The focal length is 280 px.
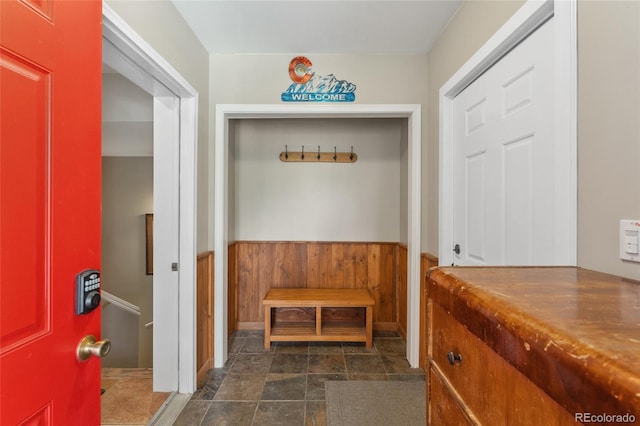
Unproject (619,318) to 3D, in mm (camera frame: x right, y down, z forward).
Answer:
(509, 179, 471)

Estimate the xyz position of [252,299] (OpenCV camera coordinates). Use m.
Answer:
(-0.75, 0.96, 3.08)

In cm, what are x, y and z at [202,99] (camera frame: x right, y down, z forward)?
(-92, -89, 216)

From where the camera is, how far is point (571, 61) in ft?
3.15

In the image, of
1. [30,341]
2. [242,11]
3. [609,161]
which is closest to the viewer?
[30,341]

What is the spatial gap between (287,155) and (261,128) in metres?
0.42

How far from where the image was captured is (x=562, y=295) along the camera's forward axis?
1.92 feet

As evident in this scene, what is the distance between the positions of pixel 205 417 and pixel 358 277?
73.1 inches

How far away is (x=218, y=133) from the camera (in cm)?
229

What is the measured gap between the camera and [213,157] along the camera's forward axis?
2.30m

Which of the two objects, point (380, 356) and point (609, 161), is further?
point (380, 356)

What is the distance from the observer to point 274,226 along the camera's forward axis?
3141 millimetres

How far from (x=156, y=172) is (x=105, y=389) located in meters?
1.57

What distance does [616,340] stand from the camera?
1.25 ft

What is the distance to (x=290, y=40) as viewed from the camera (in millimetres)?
2107

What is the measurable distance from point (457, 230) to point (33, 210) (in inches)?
79.6

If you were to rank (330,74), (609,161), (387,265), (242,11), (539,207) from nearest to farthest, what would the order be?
(609,161) → (539,207) → (242,11) → (330,74) → (387,265)

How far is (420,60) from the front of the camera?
7.53 feet

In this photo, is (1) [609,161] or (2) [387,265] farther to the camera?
(2) [387,265]

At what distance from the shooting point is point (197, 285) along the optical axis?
2.05 meters

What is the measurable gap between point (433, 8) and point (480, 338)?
2.03m

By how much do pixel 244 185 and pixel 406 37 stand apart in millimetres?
2085

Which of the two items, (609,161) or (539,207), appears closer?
(609,161)
